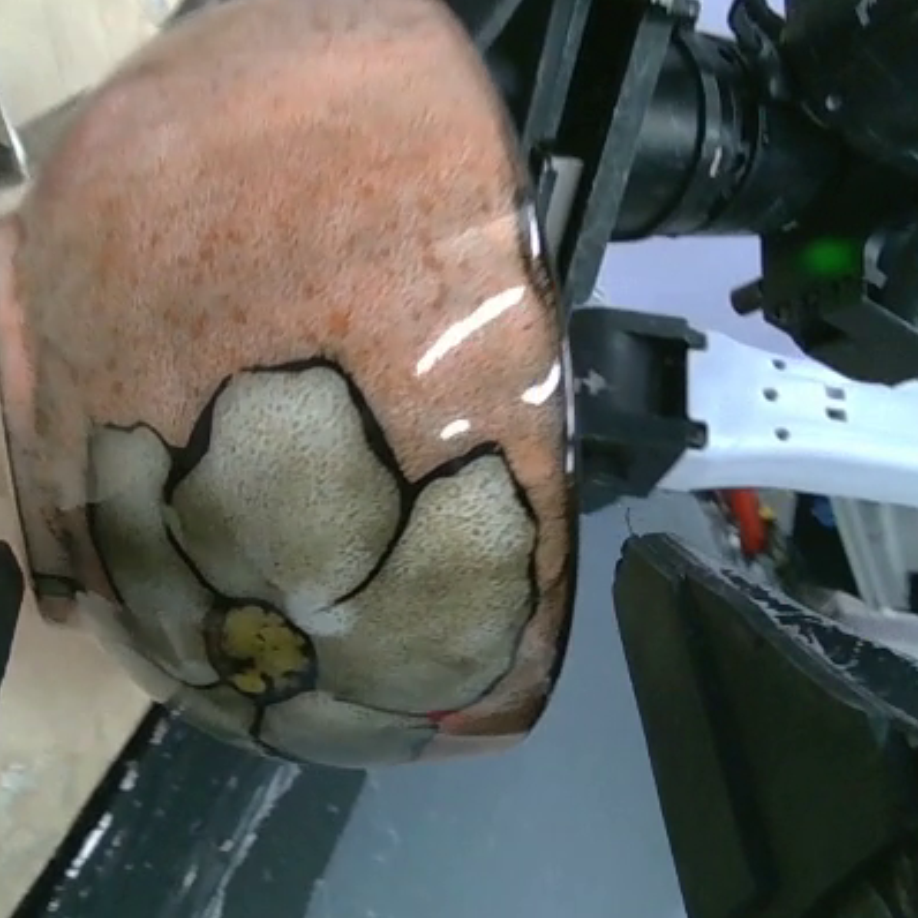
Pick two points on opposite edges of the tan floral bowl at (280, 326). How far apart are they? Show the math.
Physical span ≈ 11.2 cm
Edge pixels: (223, 6), (346, 764)
Span in the image = √((346 - 223)² + (764 - 6)²) = 768 px
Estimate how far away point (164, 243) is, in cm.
12.9
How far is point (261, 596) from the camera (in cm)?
13.3
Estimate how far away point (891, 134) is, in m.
0.245
